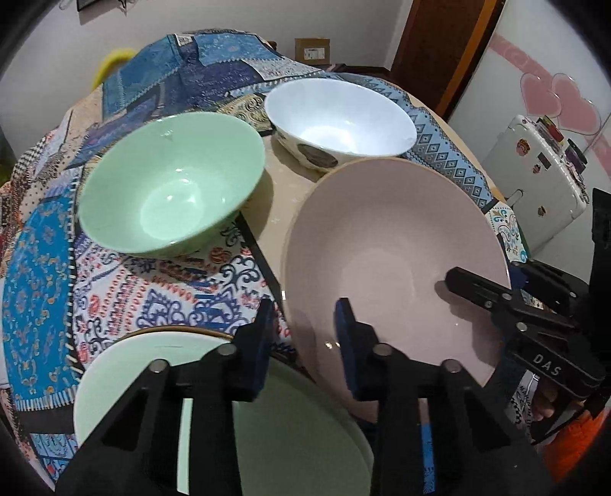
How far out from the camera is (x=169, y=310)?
12.3 cm

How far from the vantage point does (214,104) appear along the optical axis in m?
0.215

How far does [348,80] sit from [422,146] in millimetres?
137

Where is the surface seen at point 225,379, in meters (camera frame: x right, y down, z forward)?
(-0.027, 0.044, 0.066)

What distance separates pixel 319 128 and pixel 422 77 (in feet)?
6.414

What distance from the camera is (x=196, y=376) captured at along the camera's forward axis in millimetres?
63

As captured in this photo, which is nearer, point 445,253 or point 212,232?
point 212,232

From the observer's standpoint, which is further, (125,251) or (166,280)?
(166,280)

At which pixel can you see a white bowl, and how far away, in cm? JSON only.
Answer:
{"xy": [340, 118], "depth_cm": 23.4}

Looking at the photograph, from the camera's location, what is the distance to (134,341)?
96 millimetres

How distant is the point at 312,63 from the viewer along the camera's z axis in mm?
1070

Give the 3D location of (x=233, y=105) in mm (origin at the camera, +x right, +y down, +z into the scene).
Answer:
(-79, -153, 212)

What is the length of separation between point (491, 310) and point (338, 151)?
0.146 m

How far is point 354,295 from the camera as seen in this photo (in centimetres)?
14.4

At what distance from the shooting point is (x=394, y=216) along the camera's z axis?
153 millimetres

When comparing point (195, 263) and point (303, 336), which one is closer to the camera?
point (303, 336)

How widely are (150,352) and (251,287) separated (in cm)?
7.3

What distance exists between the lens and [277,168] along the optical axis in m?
0.194
